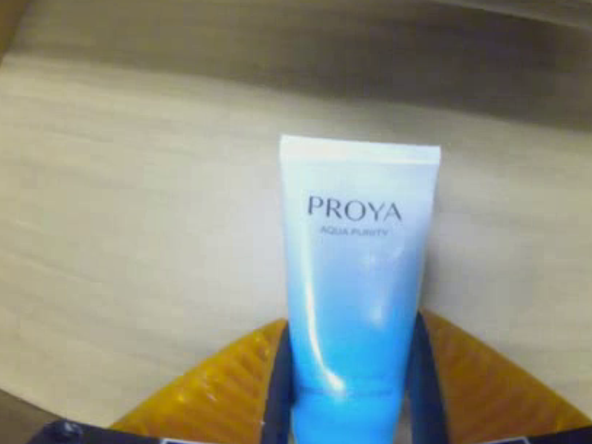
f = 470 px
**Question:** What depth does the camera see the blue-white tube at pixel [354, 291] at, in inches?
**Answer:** 4.8in

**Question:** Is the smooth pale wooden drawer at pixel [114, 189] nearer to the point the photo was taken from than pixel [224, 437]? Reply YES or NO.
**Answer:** NO

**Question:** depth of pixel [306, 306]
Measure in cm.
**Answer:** 12.7cm

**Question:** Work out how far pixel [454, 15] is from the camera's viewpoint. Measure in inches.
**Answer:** 8.5in

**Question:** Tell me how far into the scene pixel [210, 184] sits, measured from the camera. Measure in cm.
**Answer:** 22.1cm

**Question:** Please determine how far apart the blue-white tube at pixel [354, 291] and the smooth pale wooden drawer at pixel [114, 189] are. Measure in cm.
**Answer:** 15.3cm

